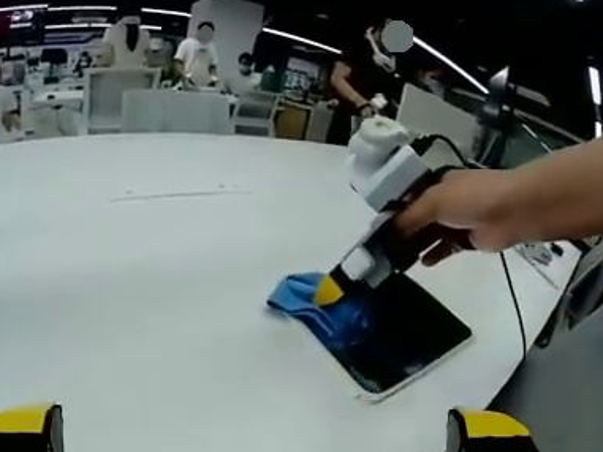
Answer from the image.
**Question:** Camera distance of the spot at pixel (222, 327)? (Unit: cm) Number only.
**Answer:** 33.2

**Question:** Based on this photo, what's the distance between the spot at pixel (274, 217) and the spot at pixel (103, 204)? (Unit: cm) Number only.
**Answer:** 33.3

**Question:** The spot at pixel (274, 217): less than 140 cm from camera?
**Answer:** Yep

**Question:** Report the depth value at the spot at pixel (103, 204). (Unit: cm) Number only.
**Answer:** 55.7

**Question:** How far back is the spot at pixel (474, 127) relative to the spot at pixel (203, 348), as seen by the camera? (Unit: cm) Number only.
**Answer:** 127.1

